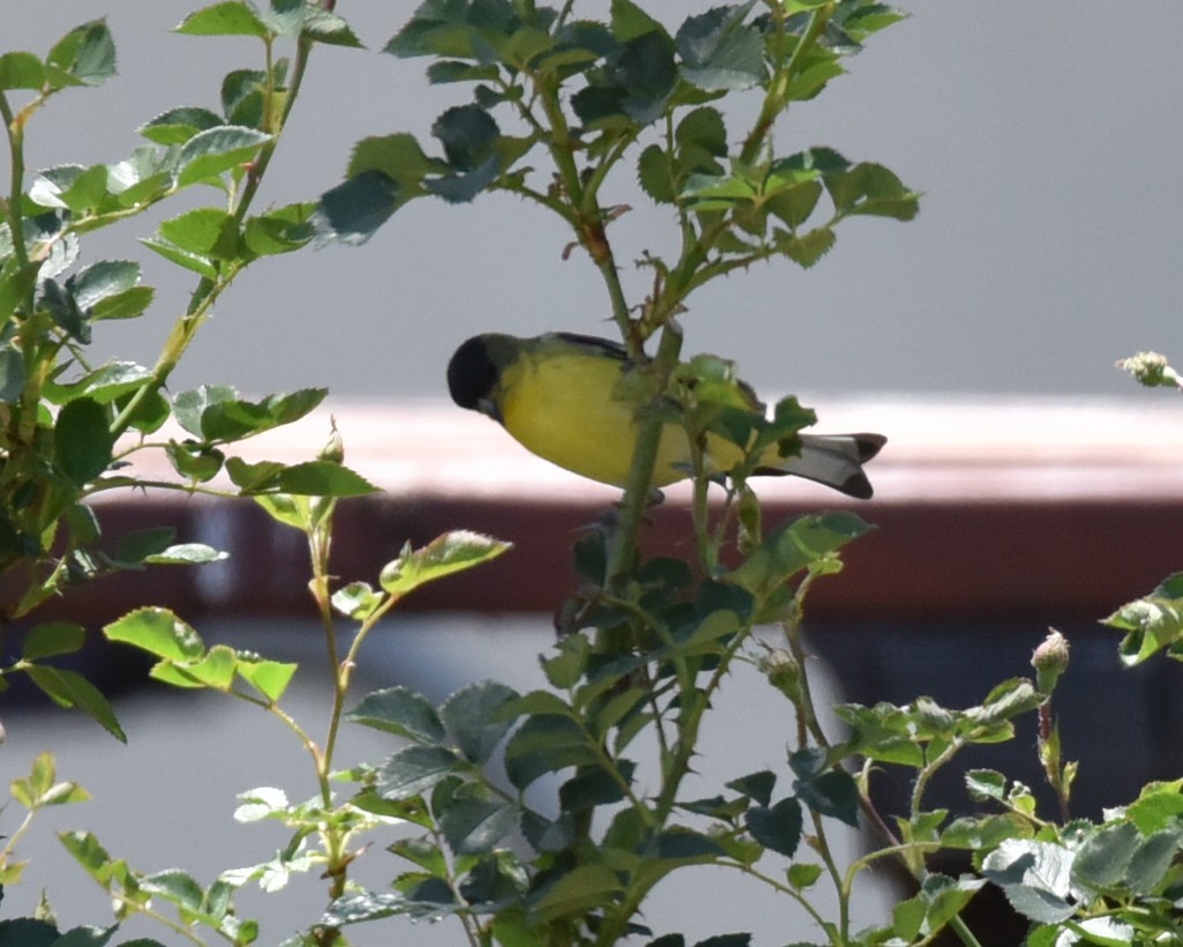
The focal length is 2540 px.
- Report the longest visible dimension of the green leaf @ <439, 560>. In centimetres, please.
- 3 cm
- How far does the green leaf @ <439, 560> lie from the point of view of this shot in centimetres?
- 61 cm
- Could you tell me how far apart the green stem @ <239, 215> and the green leaf @ <439, 560> really are in centimetres?
- 10 cm
